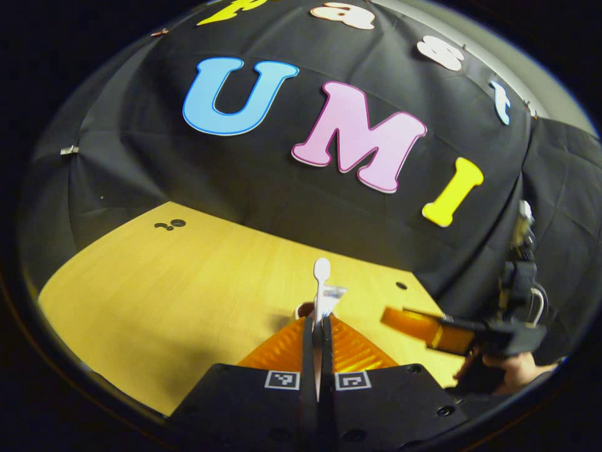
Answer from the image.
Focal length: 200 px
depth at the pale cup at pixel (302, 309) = 11.7 inches
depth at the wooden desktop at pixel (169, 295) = 13.0 inches
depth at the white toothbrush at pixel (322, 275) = 6.6 inches
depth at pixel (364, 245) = 27.8 inches
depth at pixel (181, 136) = 19.7 inches
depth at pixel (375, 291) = 23.0 inches
